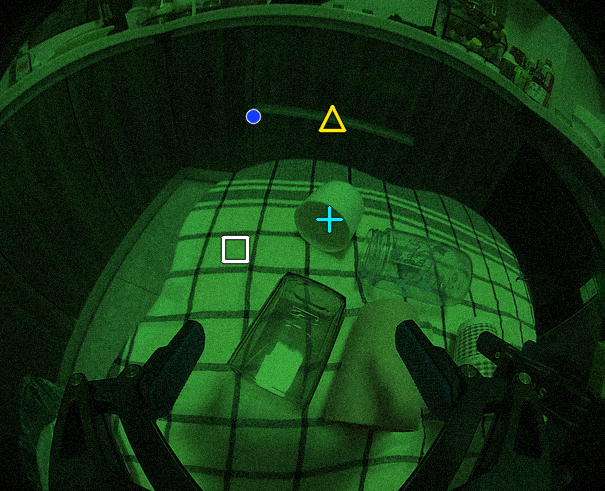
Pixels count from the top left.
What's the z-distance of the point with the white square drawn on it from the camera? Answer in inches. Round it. 10
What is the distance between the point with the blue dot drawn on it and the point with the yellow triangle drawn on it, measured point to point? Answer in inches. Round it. 11
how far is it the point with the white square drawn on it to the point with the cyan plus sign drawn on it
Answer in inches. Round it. 4
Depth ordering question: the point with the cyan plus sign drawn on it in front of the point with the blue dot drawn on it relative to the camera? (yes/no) Yes.
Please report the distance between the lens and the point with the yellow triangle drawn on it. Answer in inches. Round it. 27
